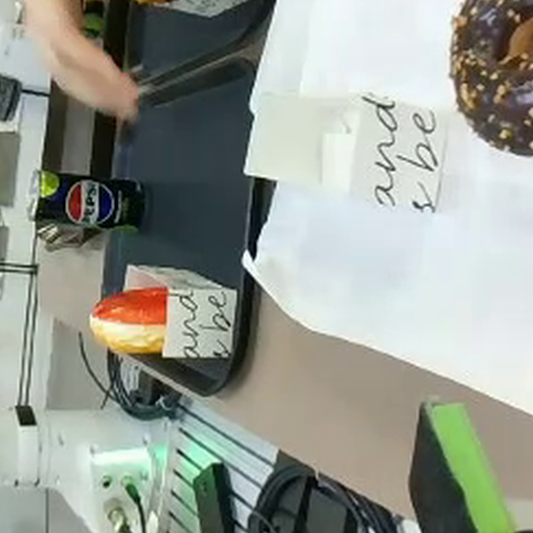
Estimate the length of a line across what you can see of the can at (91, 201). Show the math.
Actual span ≈ 11.3 cm
Endpoints: (32, 195), (143, 207)
Span in the image = √((143 - 32)² + (207 - 195)²) = 112 px
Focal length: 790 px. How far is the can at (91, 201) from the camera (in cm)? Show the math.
Depth = focal length × actual span / span in the image = 790 × 11.3 / 112 = 79.7 cm
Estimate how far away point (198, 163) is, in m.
0.679
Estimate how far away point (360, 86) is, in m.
0.429
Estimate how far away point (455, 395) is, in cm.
36.7
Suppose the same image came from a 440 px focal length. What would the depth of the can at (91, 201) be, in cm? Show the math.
Depth = focal length × actual span / span in the image = 440 × 11.3 / 112 = 44.4 cm
